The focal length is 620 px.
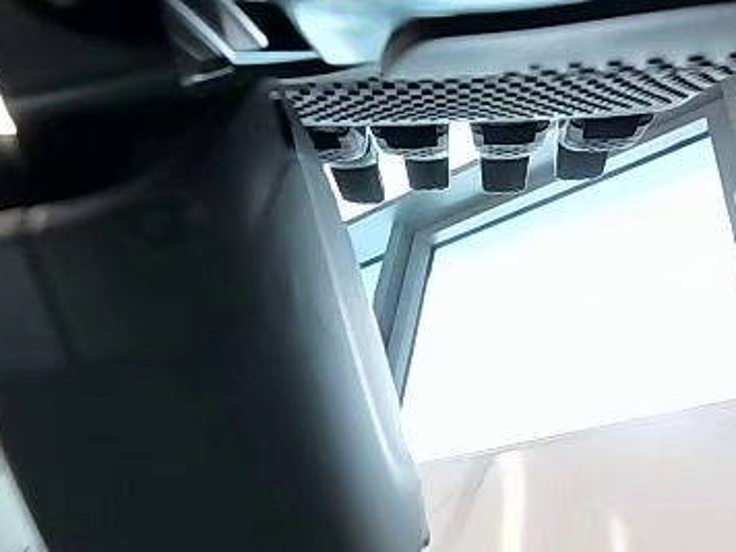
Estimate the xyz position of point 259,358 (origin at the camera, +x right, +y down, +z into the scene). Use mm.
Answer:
(-9, 7, 56)

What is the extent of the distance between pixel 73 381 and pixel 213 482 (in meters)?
0.014

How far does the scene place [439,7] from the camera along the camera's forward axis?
5.2 cm

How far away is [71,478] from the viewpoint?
0.056 metres

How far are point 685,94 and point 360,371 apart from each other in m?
0.048

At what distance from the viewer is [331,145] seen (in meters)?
0.120

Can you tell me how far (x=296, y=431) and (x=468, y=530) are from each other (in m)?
1.154

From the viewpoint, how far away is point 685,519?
846 mm

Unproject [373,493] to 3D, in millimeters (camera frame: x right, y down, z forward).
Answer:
(1, 24, 68)

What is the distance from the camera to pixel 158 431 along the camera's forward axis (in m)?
0.055

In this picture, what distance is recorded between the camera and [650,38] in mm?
53

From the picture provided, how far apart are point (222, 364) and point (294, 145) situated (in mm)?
23

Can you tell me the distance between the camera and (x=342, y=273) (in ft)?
0.229

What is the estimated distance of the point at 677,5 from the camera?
1.89 inches

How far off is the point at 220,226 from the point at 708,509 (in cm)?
99.0

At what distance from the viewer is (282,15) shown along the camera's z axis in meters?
0.056

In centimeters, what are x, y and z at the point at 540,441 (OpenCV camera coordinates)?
(32.2, 30.9, 112.0)
